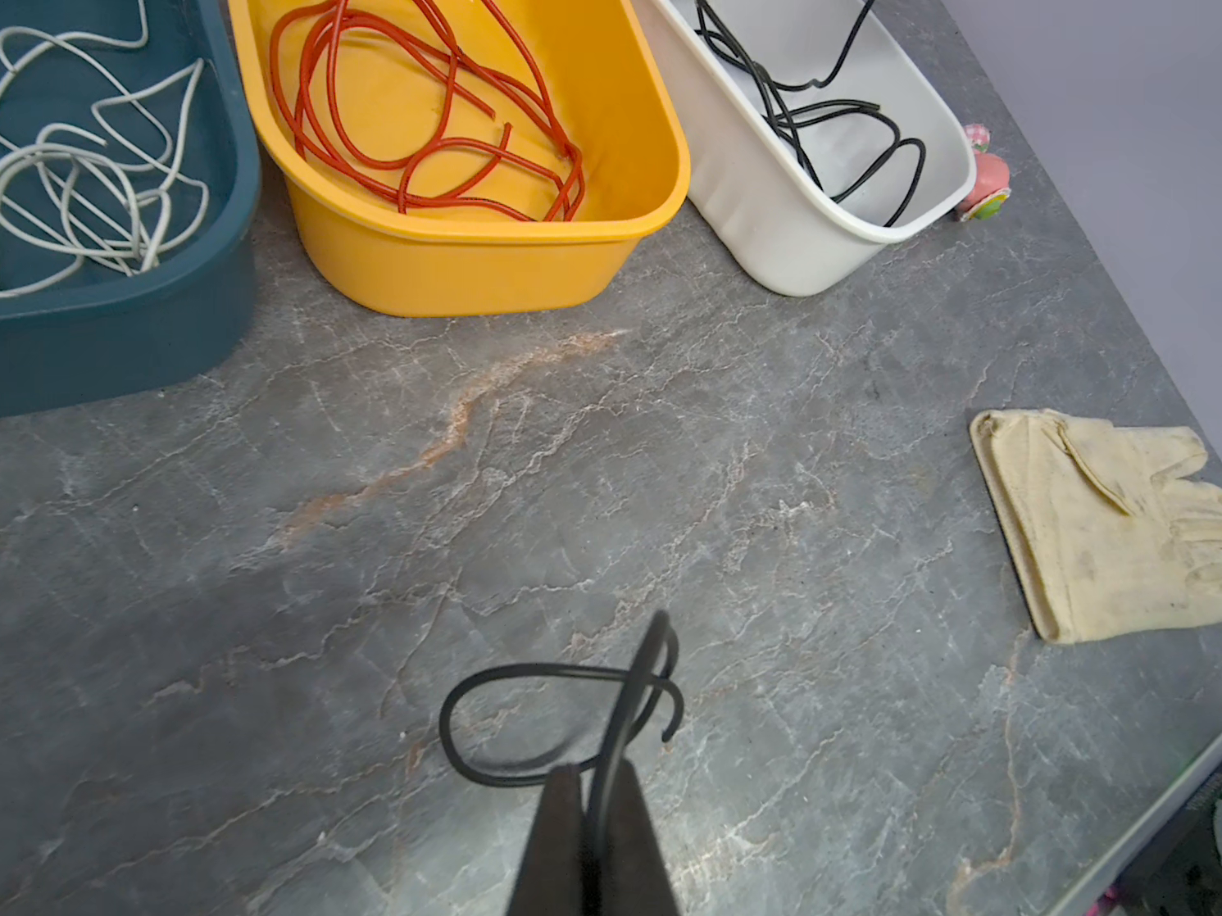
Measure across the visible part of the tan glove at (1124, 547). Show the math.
Real span ≈ 13.2 cm
Edges: (1108, 421), (1136, 630)
Span in pixels = √((1136 − 1108)² + (630 − 421)²) = 211 px
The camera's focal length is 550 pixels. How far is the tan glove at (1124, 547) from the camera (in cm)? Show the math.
Depth = focal length × real span ÷ span in pixels = 550 × 13.2 ÷ 211 = 34.4 cm
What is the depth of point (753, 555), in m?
0.260
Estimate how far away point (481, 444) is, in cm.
23.1
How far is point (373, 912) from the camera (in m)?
0.170
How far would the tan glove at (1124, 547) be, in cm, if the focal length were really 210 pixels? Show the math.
Depth = focal length × real span ÷ span in pixels = 210 × 13.2 ÷ 211 = 13.1 cm
